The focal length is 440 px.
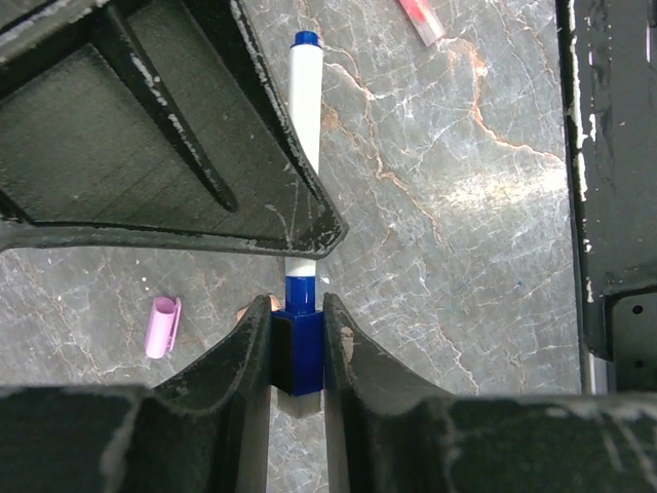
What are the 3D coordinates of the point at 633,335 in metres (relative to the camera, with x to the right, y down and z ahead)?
(0.199, 0.058, 0.300)

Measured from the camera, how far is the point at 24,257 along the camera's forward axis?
31.5 centimetres

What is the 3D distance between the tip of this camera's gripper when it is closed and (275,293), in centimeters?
16.6

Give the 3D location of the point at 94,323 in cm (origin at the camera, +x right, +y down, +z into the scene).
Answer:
(-17.8, 5.8, 32.7)

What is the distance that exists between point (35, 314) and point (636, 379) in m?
0.436

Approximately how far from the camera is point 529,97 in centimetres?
26.7

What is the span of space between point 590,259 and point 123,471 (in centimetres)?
31.9

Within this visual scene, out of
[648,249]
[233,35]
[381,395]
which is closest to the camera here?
[381,395]

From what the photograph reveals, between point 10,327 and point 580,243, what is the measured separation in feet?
1.370

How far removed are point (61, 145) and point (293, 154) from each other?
2.02 inches

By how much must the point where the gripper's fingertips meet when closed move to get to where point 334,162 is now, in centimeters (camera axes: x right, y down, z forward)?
(1.4, -7.2, 13.5)

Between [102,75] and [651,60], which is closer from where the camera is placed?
[102,75]

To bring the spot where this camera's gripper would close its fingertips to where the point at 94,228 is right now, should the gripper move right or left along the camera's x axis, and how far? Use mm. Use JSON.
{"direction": "left", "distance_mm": 33}

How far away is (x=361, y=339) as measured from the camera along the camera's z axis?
10.3 centimetres

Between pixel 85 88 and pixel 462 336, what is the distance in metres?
0.285

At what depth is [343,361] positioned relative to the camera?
0.090 metres

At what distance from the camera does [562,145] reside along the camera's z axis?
0.274 meters

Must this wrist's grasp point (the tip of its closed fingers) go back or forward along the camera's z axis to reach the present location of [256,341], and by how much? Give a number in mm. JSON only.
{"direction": "back", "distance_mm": 48}

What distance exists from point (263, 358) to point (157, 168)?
0.149ft

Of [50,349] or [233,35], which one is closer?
[233,35]

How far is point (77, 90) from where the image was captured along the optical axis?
3.16 inches

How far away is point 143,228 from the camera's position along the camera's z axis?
8.9cm

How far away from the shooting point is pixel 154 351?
30.7cm

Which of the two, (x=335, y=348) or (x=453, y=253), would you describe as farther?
(x=453, y=253)

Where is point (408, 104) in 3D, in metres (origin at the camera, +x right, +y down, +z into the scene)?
(0.048, -0.086, 0.272)

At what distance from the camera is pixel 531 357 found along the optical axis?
0.315m

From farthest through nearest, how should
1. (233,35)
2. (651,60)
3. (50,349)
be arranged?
(50,349), (651,60), (233,35)
